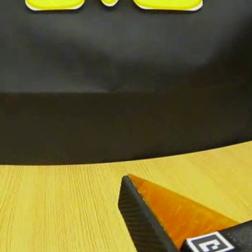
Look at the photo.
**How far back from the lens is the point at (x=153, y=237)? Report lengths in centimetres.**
Looks like 10.5 cm.

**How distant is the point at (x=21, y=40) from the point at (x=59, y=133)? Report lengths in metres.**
Just about 0.205 m.

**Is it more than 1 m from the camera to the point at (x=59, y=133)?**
no

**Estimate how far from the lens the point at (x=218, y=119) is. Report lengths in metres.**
About 0.577 m.

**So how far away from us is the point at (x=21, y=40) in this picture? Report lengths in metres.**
Roughly 0.397 m.

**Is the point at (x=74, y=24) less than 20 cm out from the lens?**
no

